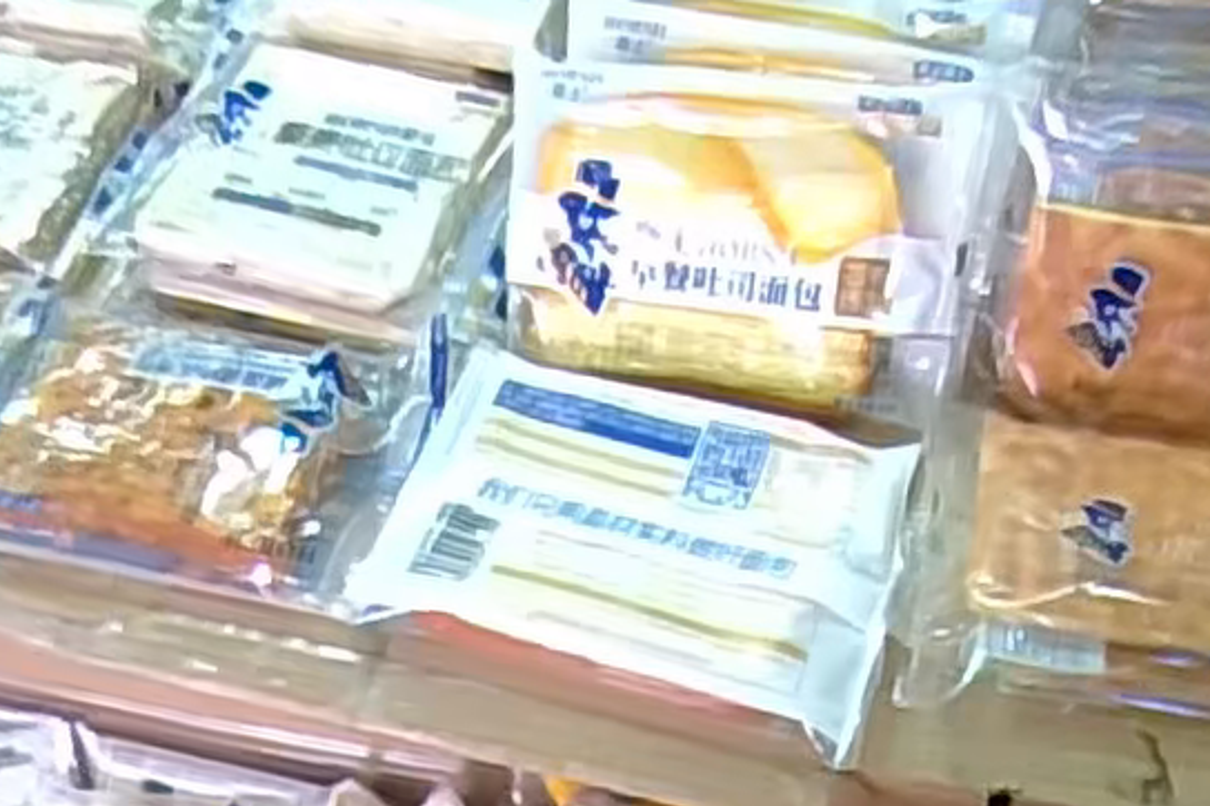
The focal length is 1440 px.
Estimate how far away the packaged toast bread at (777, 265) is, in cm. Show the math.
Endpoints: (506, 236), (963, 236)
True size ≈ 14.2 cm
Size in the image = 963 - 506 = 457 px
Distance = focal length * true size / size in the image = 1440 * 14.2 / 457 = 44.7 cm
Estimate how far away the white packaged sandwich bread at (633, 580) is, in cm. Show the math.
Endpoints: (404, 478), (888, 627)
True size ≈ 14.3 cm
Size in the image = sqrt((888 - 404)^2 + (627 - 478)^2) = 506 px
Distance = focal length * true size / size in the image = 1440 * 14.3 / 506 = 40.7 cm
